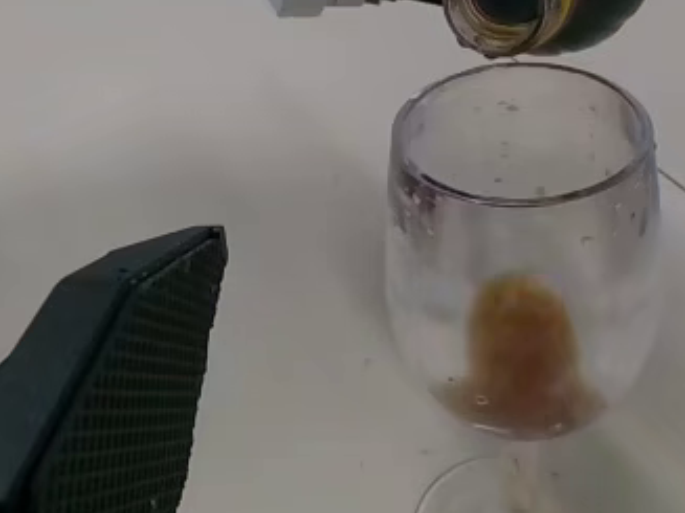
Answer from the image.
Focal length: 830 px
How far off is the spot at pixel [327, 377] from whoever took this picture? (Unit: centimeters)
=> 33.1
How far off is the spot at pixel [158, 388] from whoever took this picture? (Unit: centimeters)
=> 8.2
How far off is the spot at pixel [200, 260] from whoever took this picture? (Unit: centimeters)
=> 9.5
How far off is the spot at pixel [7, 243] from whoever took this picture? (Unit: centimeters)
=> 41.1
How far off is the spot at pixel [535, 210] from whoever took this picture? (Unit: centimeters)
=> 15.5
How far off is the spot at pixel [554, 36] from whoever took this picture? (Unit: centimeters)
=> 20.8
